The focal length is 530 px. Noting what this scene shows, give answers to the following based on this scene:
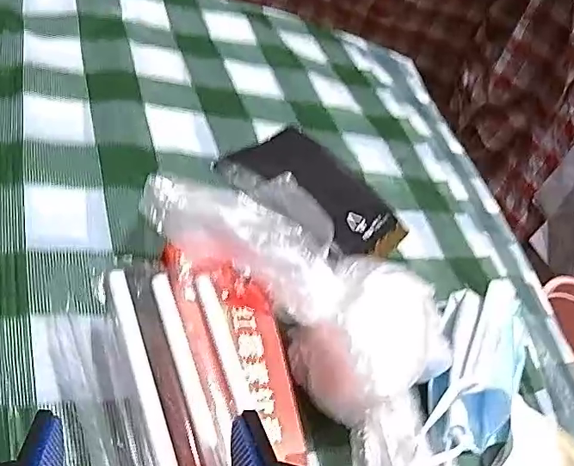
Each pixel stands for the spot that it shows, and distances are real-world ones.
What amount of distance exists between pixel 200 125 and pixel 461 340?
0.522 ft

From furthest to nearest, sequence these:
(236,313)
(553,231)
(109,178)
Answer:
(553,231)
(109,178)
(236,313)

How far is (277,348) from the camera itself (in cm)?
16.4

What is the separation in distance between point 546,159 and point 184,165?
0.524m

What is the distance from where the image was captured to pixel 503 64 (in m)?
0.557

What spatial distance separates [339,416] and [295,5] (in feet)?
2.004

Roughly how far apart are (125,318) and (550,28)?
56.4 centimetres

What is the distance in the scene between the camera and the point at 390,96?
38.0 centimetres

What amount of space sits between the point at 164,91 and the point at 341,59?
0.560 ft

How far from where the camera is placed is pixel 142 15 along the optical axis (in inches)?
11.94

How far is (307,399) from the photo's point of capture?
183 millimetres

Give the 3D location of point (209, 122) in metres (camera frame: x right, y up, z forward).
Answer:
(-0.038, 0.056, 0.263)

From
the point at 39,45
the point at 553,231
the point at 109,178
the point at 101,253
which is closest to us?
the point at 101,253

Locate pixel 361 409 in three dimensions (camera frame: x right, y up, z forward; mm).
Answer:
(25, -55, 162)

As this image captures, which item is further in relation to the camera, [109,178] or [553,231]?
[553,231]

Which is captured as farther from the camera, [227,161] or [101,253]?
[227,161]

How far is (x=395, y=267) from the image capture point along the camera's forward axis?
0.189m

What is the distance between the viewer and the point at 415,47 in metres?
0.654

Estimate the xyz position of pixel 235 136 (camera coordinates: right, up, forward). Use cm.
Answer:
(-2.5, 4.9, 26.6)

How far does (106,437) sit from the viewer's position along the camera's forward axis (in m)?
0.144

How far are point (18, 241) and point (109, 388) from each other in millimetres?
64

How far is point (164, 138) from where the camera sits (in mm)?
240

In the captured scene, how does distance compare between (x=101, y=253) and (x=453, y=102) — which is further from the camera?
(x=453, y=102)
